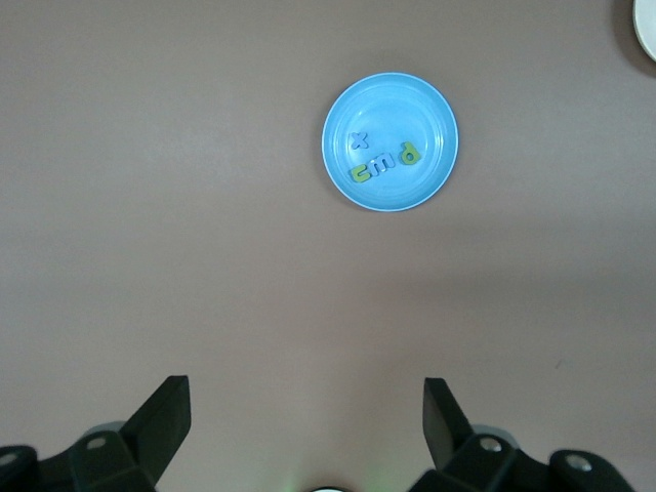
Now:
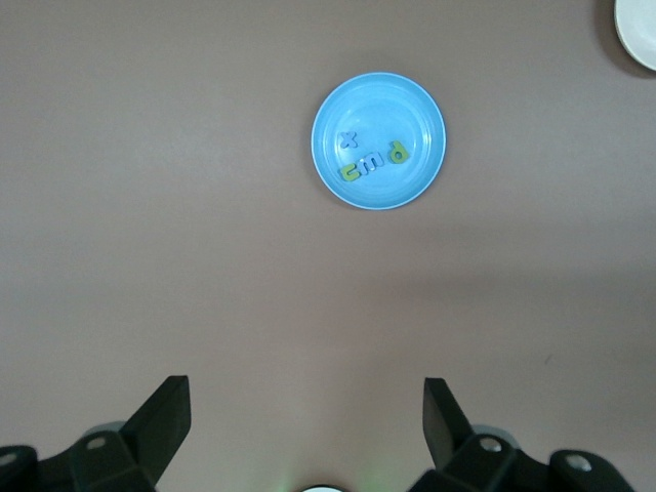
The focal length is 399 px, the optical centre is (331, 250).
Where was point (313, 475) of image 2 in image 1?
[319, 476]
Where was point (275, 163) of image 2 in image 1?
[285, 164]
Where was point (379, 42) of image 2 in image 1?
[392, 42]
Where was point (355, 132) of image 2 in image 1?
[366, 133]
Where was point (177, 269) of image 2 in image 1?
[186, 269]
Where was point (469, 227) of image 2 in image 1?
[481, 229]
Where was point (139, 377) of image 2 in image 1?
[147, 377]
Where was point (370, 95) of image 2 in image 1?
[382, 96]
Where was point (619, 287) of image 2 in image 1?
[633, 292]
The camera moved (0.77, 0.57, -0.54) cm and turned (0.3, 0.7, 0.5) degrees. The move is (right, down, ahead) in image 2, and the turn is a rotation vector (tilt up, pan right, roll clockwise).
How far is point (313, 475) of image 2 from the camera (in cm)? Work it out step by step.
Same point in image 1: (319, 476)
Lens distortion: small
Without the rotation = (319, 476) rotated by (-0.3, -0.7, -0.5) degrees = (316, 479)
Disparity in y = 479 - 475 = 4 px, too small to triangulate
Estimated depth ≈ 71.6 cm
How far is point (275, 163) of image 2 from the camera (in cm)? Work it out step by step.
Same point in image 1: (285, 164)
Lens distortion: small
Without the rotation = (285, 164) rotated by (-0.3, -0.7, -0.5) degrees = (279, 166)
Disparity in x = 279 - 275 = 4 px, too small to triangulate
Estimated depth ≈ 62.3 cm
